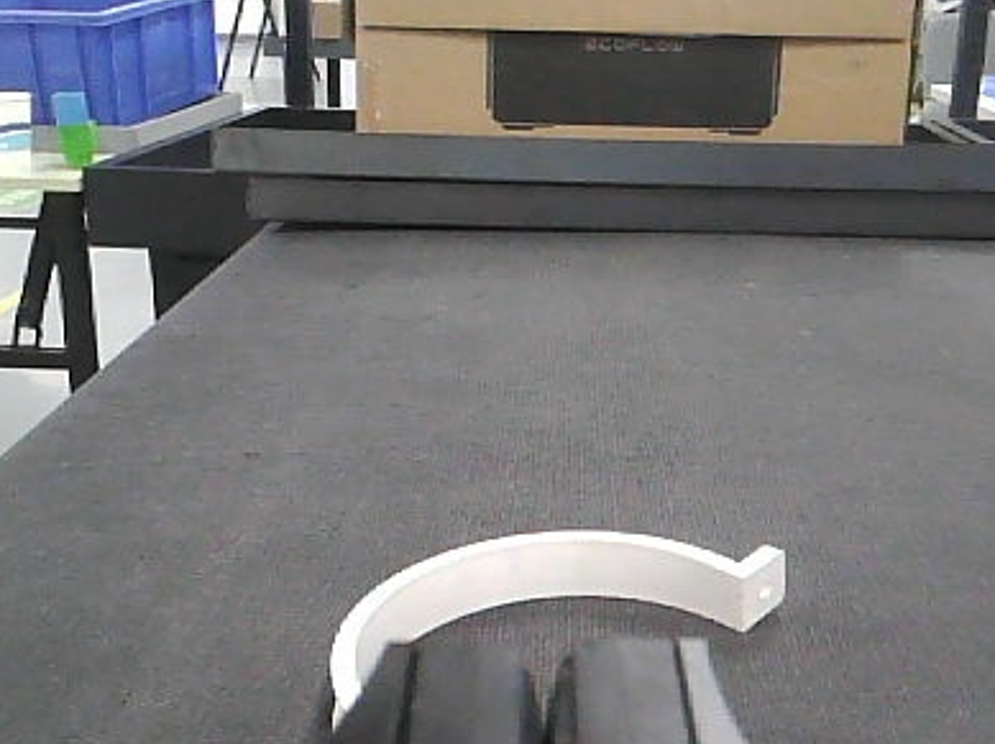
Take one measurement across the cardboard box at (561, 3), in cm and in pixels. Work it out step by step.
True size ≈ 46.7 cm
Edges: (348, 1), (914, 8)
Size in the image = √((914 - 348)² + (8 - 1)²) = 566 px
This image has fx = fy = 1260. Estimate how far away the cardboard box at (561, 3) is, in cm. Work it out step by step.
Distance = focal length · true size / size in the image = 1260 · 46.7 / 566 = 104.0 cm
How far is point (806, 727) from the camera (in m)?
0.404
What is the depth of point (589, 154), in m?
1.037
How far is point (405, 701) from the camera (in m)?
0.097
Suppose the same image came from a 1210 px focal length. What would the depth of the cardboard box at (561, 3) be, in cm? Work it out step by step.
Distance = focal length · true size / size in the image = 1210 · 46.7 / 566 = 99.8 cm
